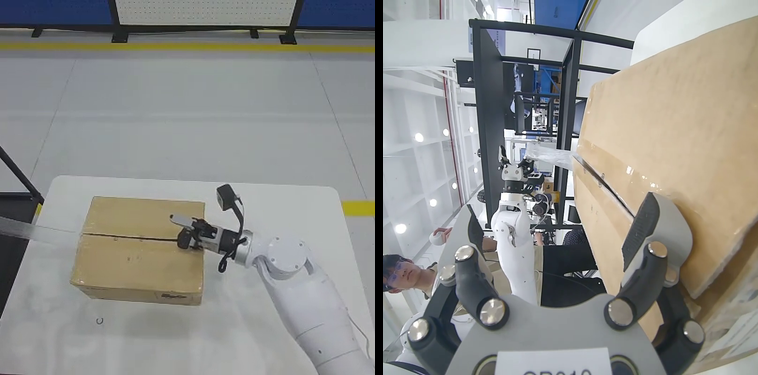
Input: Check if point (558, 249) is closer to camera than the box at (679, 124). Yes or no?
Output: no
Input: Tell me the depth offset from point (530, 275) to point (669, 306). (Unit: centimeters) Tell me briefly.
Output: My estimate is -42.9 cm.
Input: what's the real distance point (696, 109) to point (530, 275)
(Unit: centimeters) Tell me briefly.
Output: The distance is about 54.5 cm.
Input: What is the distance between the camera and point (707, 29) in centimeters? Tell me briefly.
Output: Point (707, 29) sits about 23.7 cm away.
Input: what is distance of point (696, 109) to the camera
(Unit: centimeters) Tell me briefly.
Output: 9.0 cm, roughly.
